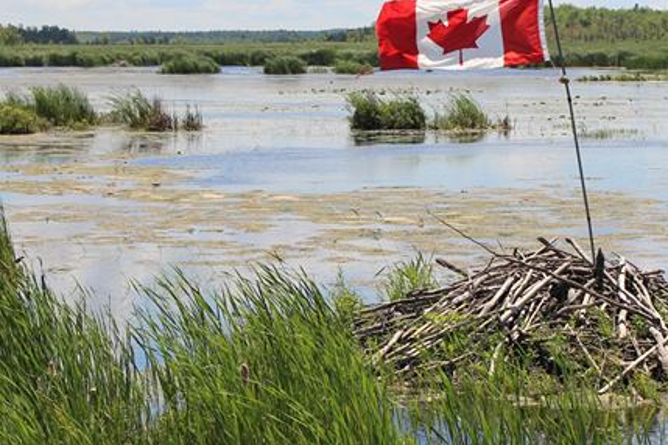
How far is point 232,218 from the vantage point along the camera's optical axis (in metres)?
18.9

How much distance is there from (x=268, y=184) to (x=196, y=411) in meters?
16.8

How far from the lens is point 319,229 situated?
17.7 meters

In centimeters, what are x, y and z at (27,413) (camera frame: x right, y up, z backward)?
(-126, -79, -593)

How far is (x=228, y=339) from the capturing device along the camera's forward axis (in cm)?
771

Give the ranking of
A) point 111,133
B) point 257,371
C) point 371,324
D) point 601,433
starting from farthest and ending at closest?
point 111,133 > point 371,324 > point 257,371 > point 601,433

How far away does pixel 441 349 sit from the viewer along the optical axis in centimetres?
945

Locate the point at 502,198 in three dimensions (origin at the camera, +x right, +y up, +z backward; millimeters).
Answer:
(2482, 354, -20385)

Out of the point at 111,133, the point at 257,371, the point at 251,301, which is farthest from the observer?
the point at 111,133

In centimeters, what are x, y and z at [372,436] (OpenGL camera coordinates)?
(17, -92, -601)

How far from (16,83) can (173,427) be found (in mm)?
56234

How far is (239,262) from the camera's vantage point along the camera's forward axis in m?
15.0

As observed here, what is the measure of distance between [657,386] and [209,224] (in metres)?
9.83

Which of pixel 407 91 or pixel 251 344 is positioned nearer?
pixel 251 344

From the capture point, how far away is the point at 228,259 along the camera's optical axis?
600 inches

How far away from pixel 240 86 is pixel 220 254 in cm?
4424

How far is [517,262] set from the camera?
1066cm

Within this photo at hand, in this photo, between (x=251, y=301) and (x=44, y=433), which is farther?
(x=251, y=301)

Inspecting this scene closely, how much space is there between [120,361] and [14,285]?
5.42ft

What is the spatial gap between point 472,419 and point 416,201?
580 inches

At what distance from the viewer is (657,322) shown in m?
9.96

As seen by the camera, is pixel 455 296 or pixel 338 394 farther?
pixel 455 296

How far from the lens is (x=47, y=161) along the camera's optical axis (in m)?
27.4
